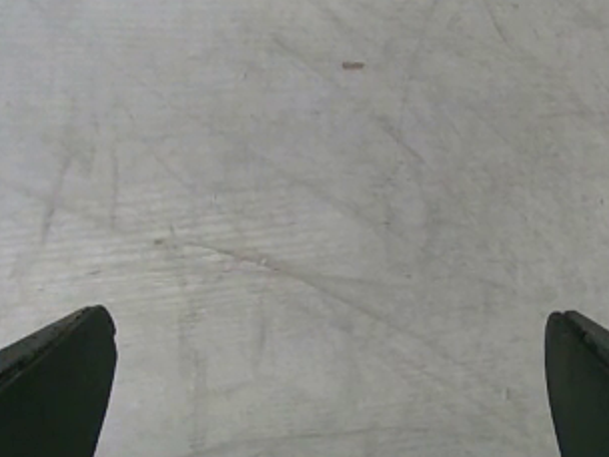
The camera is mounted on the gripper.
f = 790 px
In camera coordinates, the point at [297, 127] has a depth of 37 centimeters.
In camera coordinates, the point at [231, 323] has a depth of 35 centimeters.
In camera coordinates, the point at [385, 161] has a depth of 37 centimeters.
